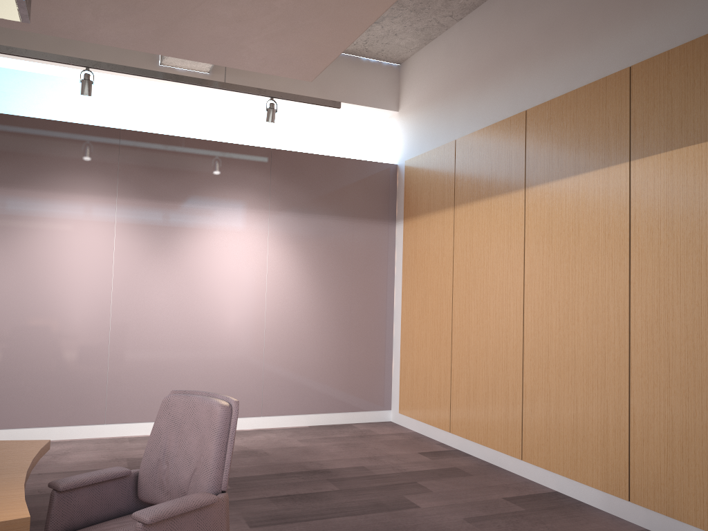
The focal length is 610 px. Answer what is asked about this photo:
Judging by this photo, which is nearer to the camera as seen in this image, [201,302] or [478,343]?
[478,343]

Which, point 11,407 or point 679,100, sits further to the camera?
point 11,407

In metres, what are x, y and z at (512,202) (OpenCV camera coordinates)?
(1.37, -0.55, 5.28)

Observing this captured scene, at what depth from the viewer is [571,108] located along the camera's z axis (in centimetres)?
468

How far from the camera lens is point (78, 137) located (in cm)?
596

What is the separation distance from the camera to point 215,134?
6.83 metres

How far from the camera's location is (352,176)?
7106 mm

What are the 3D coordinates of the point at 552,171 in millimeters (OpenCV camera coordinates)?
(1565, -740, 4845)

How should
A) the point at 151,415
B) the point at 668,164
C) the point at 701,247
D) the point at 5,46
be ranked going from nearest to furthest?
the point at 701,247, the point at 668,164, the point at 5,46, the point at 151,415

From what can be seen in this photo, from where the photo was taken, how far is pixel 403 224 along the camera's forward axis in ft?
23.3

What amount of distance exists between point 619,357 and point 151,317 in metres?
4.33

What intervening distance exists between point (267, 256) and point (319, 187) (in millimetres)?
997

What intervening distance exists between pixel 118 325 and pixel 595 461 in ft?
14.6

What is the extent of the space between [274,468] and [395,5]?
14.5 ft

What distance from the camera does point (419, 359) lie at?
6623 mm

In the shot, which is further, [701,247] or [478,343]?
[478,343]

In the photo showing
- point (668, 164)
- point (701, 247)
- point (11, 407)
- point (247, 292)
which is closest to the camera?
point (701, 247)

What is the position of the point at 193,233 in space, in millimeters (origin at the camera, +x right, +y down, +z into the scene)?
(-1667, -333, 6359)

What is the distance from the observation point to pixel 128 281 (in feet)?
20.0

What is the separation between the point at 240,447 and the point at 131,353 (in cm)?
146

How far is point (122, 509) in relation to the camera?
2.70 meters

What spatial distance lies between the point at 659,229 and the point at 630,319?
0.63m

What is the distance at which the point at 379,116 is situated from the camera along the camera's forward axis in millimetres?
7597
